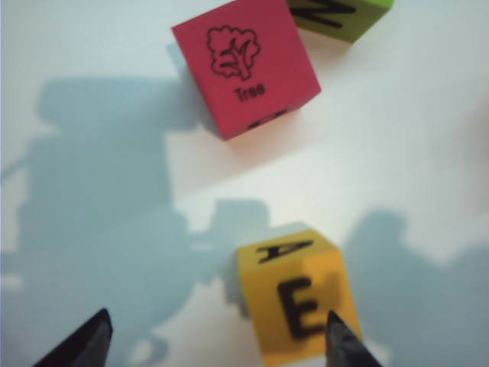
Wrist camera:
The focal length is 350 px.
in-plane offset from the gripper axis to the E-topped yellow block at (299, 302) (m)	0.03 to the right / 0.05 down
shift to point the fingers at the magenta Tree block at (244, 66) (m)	0.01 to the right / 0.05 up
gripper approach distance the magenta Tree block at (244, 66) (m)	0.09
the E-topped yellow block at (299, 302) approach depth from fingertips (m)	0.05
